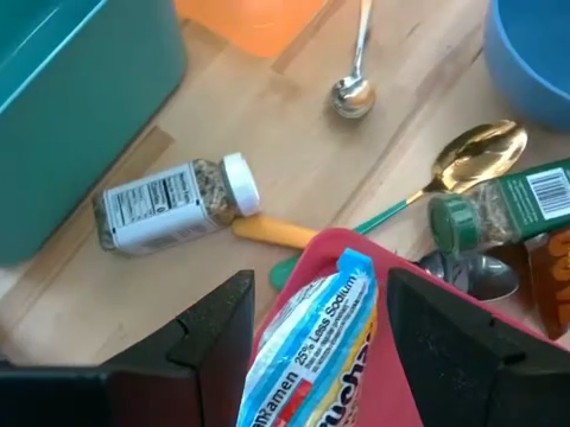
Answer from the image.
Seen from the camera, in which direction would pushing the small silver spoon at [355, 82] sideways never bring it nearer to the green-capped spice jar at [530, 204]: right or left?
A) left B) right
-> A) left
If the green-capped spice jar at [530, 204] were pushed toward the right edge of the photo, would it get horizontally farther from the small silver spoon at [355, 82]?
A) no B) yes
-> B) yes
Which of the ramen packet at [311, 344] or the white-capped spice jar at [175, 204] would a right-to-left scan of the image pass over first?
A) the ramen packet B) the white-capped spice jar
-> A) the ramen packet
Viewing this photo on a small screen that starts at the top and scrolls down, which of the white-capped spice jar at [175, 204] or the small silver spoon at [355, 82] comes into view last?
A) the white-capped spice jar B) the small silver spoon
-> A) the white-capped spice jar
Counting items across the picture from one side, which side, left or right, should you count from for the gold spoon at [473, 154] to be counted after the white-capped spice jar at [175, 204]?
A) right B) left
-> B) left
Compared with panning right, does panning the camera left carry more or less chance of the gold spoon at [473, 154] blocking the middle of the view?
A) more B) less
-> B) less
